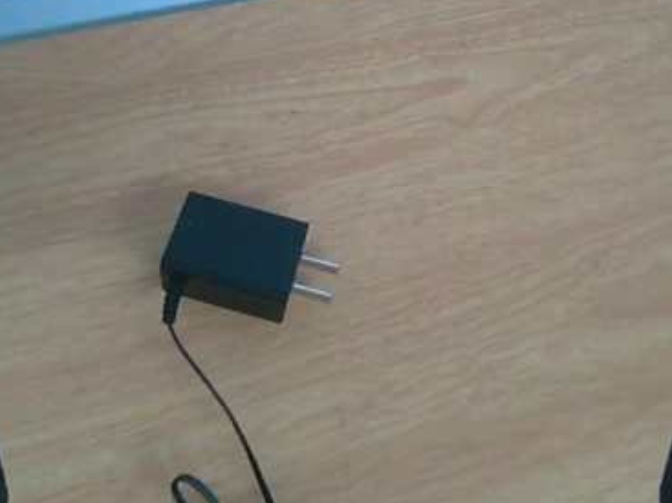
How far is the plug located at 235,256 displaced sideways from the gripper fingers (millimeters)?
37mm to the left.
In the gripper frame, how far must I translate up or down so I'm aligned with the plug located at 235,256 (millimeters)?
58mm down.
